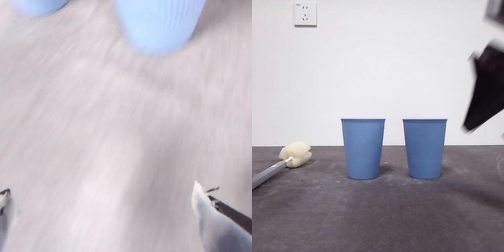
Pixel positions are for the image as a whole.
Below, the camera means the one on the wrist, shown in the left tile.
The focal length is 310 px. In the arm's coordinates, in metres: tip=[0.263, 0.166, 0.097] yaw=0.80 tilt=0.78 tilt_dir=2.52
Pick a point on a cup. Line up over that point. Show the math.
Cup: at (159, 8)
Going straight down, the gripper lands at: (122, 225)
Error right in the picture ≈ 0.028 m
Error up in the picture ≈ 0.108 m
Picture right, in the arm's axes = (cos(yaw), sin(yaw)) = (cos(0.80), sin(0.80)) = (0.697, 0.717)
Picture up, in the arm's axes = (-sin(yaw), cos(yaw)) = (-0.717, 0.697)
Move = error right * picture right + error up * picture up = 0.028 * (0.697, 0.717) + 0.108 * (-0.717, 0.697) = (-0.058, 0.095) m
Goal = tip + move = (0.263, 0.166) + (-0.058, 0.095) = (0.205, 0.261) m
Distance to move = sqrt((-0.058)^2 + 0.095^2) = 0.111 m
Lined up before the move (within 0.02 m)? 0.111 >= 0.02, so no
